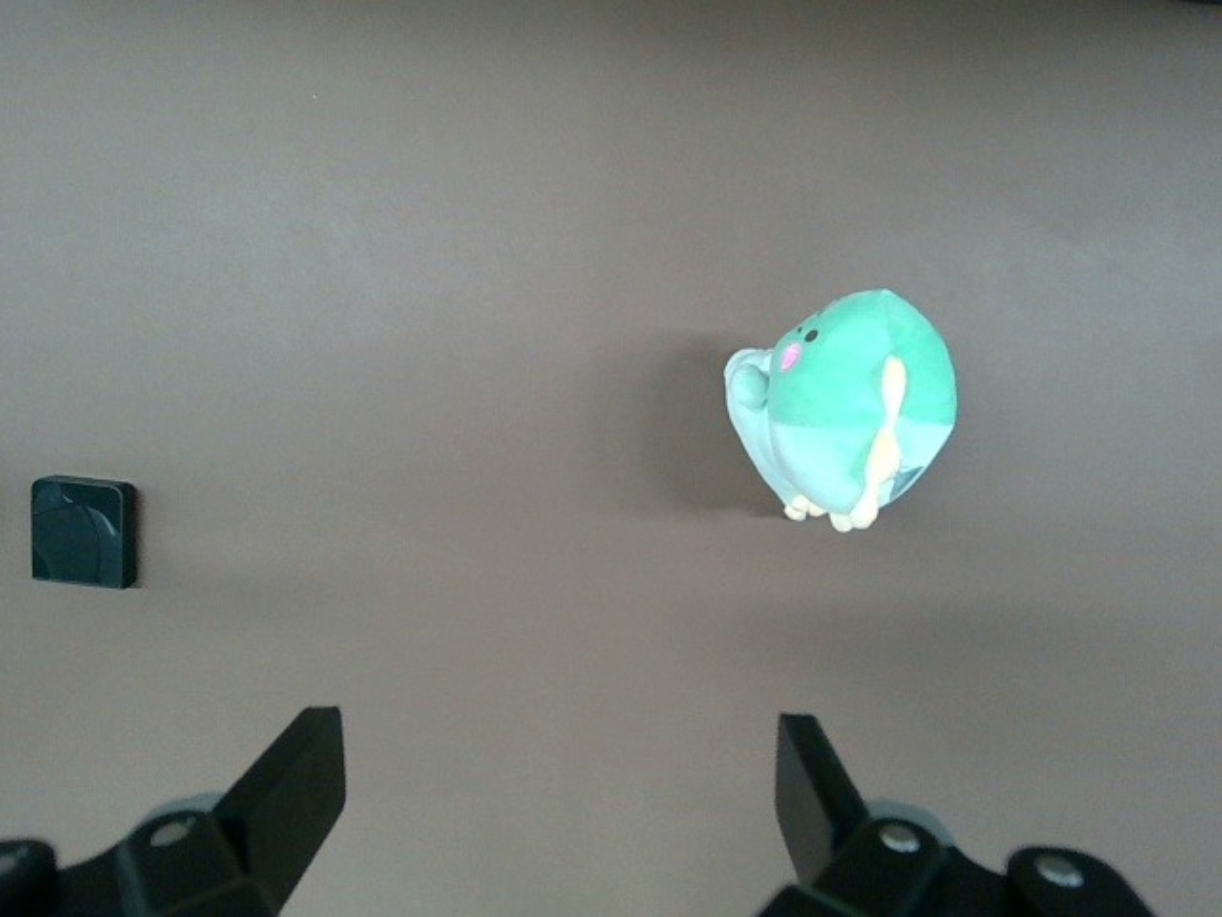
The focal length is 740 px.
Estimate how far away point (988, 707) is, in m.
0.594
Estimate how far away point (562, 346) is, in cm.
56.1
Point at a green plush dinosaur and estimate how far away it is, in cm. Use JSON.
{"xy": [842, 411], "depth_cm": 39.4}
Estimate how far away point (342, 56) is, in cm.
53.5
